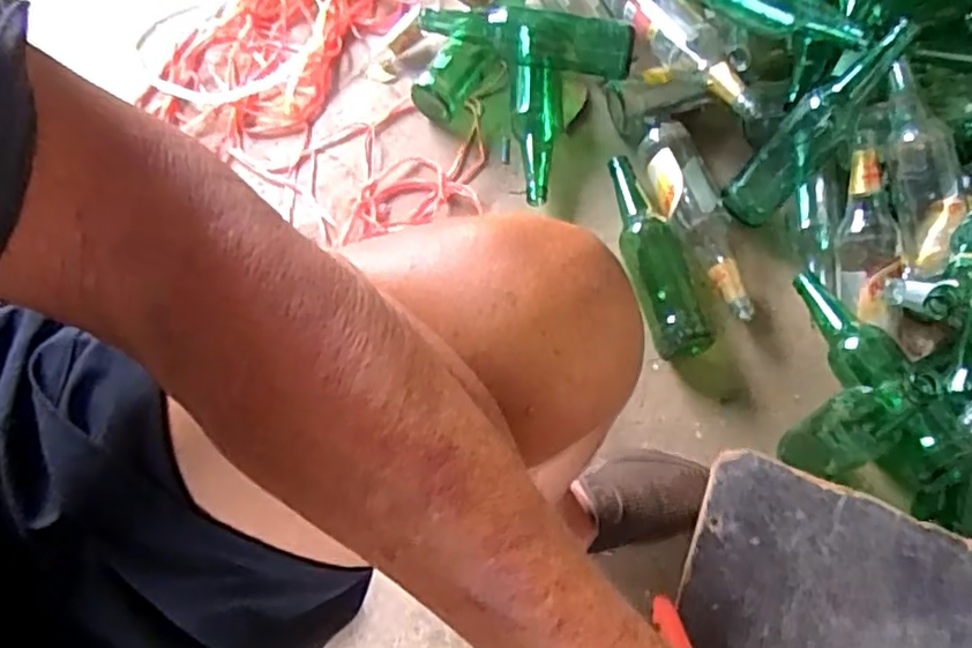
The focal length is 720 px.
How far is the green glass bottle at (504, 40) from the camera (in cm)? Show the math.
Edge pixels: (420, 18), (633, 55)
Physical size ≈ 27.1 cm
Size in the image = √((633 - 420)² + (55 - 18)²) = 216 px
Distance from the camera = focal length × physical size / size in the image = 720 × 27.1 / 216 = 90.3 cm
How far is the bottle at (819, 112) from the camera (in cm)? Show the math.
Edge pixels: (911, 21), (734, 217)
Physical size ≈ 29.7 cm
Size in the image = √((911 - 734)² + (217 - 21)²) = 264 px
Distance from the camera = focal length × physical size / size in the image = 720 × 29.7 / 264 = 81.0 cm
